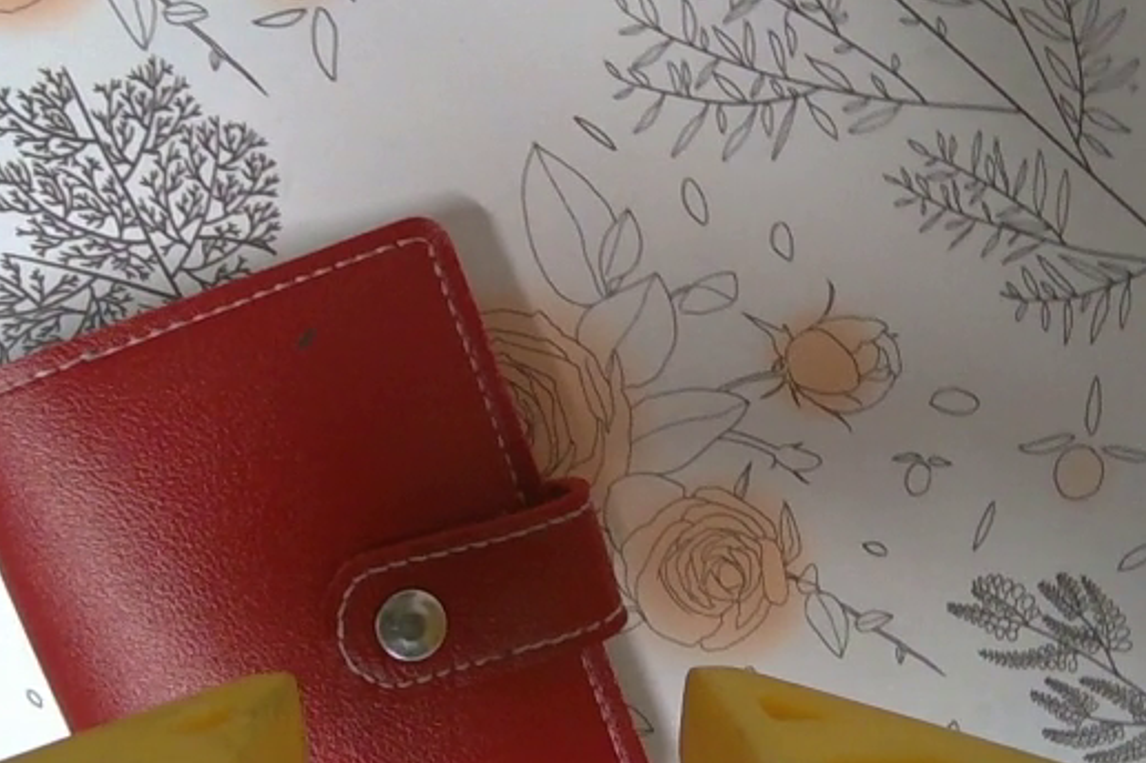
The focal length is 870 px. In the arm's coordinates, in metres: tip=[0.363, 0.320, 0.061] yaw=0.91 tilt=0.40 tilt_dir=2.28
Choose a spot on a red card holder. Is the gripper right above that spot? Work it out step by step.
Red card holder: pixel (211, 471)
Spot straight below the gripper: (476, 634)
Error right in the image ≈ -0.036 m
Error up in the image ≈ 0.023 m
Image right, in the arm's axes = (cos(yaw), sin(yaw)) = (cos(0.91), sin(0.91)) = (0.614, 0.790)
Image up, in the arm's axes = (-sin(yaw), cos(yaw)) = (-0.790, 0.614)
Move = error right * image right + error up * image up = -0.036 * (0.614, 0.790) + 0.023 * (-0.790, 0.614) = (-0.040, -0.014) m
New position = tip + move = (0.363, 0.320) + (-0.040, -0.014) = (0.323, 0.306) m
Length of the move = sqrt((-0.040)^2 + (-0.014)^2) = 0.042 m
Lined up (within 0.02 m)? 0.042 >= 0.02, so no
